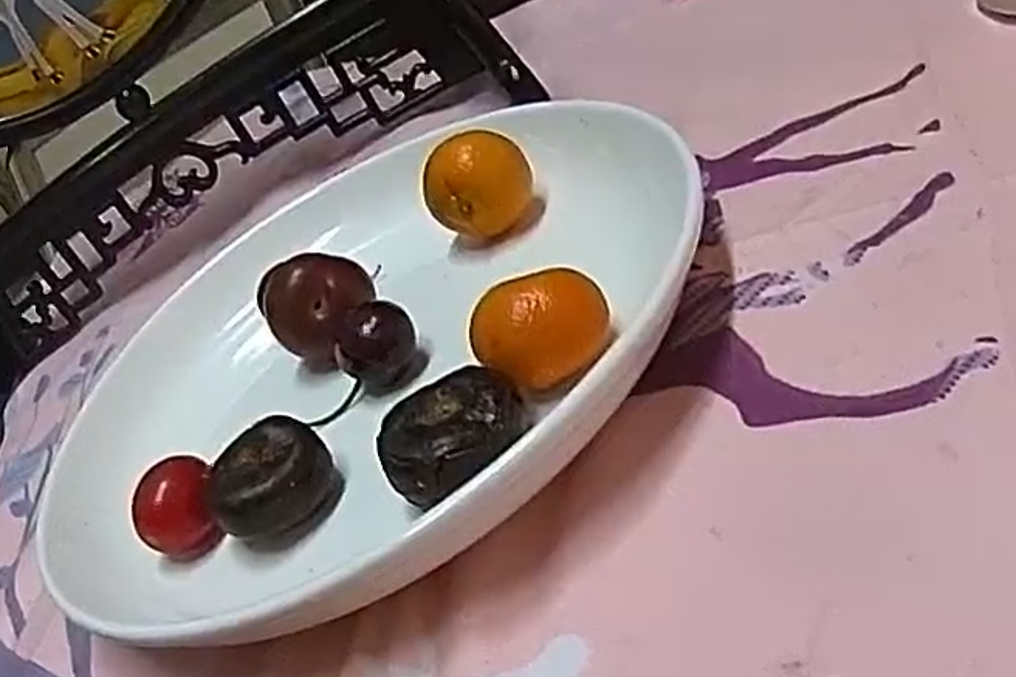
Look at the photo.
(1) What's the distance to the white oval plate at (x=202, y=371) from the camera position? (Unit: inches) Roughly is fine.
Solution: 15 inches
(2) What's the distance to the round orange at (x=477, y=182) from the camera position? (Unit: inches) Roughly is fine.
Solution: 13 inches
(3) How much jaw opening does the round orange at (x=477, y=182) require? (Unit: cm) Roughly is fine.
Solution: 4 centimetres
